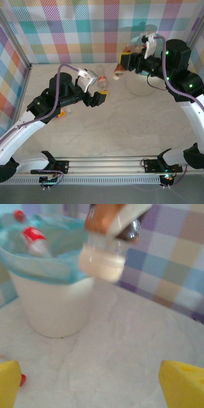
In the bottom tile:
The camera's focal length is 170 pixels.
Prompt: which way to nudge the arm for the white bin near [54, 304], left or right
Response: Left.

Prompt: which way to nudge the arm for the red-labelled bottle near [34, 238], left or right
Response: Left.

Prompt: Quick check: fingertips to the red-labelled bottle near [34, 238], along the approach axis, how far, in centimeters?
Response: Around 39.6 centimeters.

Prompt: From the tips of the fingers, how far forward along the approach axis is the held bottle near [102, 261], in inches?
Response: Around 1.8 inches.

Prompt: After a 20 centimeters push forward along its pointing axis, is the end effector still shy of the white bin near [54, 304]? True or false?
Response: True.

